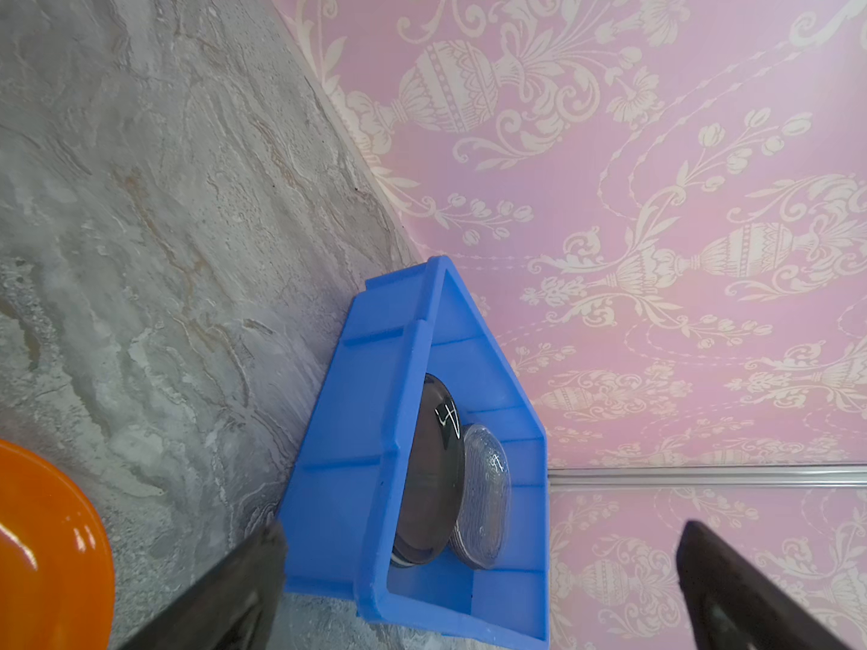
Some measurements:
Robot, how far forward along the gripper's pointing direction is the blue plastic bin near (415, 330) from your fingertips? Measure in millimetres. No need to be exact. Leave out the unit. 189
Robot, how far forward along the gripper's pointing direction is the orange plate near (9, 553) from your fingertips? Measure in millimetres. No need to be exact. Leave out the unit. 34
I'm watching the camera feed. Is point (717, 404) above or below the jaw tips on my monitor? Above.
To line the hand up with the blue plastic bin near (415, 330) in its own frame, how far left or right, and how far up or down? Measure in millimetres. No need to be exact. 47 to the left / 52 down
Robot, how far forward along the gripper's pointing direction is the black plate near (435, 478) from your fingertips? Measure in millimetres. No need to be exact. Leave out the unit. 218
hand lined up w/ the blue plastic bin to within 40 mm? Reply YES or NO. NO.
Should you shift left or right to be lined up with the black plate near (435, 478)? left
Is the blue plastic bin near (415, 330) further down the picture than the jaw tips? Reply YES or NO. NO.
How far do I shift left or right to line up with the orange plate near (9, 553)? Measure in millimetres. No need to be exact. 175 to the left
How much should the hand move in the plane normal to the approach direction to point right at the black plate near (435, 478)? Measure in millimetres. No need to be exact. 44 to the left / 220 down
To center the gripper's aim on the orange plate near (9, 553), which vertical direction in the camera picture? down
